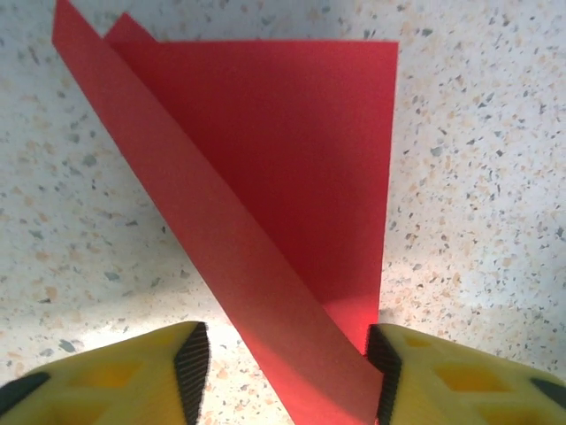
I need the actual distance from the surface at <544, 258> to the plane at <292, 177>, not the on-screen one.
It's about 118 mm.
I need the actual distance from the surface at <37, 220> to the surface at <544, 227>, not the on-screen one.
It's about 183 mm.
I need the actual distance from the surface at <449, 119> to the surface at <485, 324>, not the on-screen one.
It's about 88 mm.
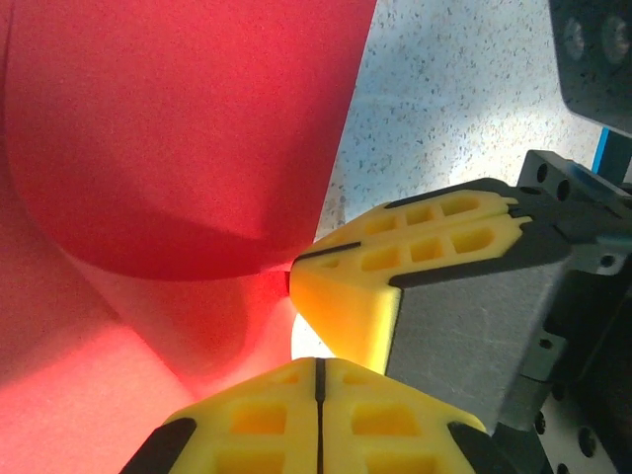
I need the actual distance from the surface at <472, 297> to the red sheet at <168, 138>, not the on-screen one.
It's about 82 mm.
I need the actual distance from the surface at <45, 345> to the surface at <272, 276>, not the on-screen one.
It's about 67 mm.
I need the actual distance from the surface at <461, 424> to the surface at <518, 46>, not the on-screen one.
It's about 236 mm.
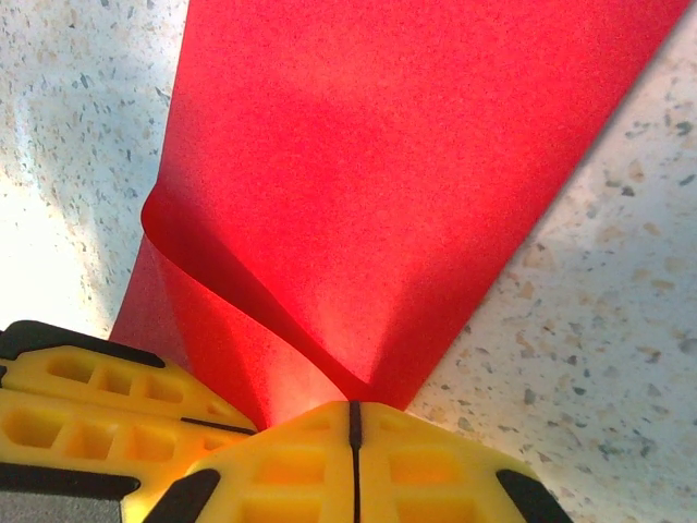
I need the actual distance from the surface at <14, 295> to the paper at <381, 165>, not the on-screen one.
It's about 223 mm.
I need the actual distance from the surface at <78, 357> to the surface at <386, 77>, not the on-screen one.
It's about 104 mm.
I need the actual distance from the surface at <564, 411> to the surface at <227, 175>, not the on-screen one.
It's about 92 mm.
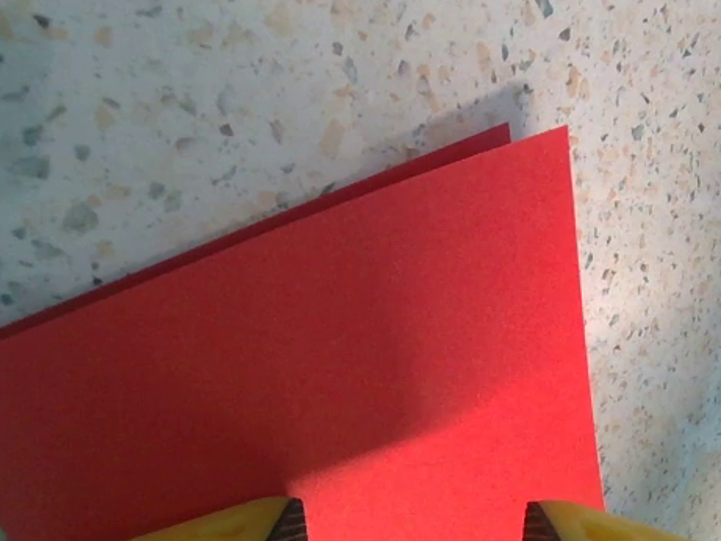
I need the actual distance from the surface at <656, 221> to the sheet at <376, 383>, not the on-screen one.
It's about 89 mm.
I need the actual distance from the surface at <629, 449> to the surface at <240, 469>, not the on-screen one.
It's about 118 mm.
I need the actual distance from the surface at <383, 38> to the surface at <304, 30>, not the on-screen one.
It's about 13 mm.
